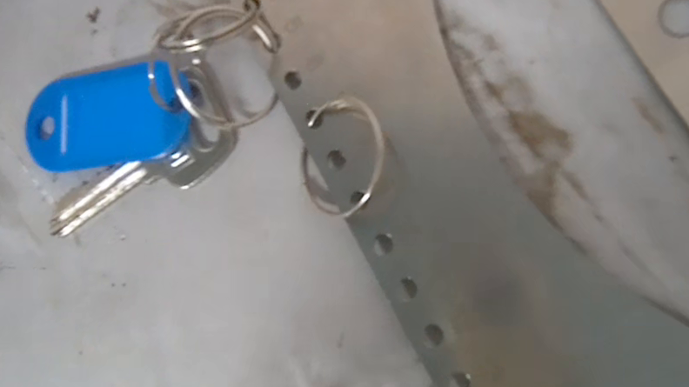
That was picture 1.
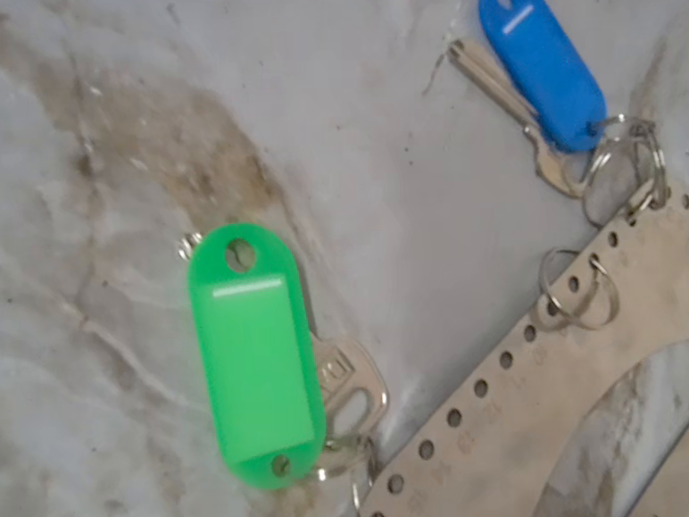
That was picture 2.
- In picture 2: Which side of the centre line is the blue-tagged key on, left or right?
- Right.
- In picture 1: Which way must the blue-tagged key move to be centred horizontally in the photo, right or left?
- Right.
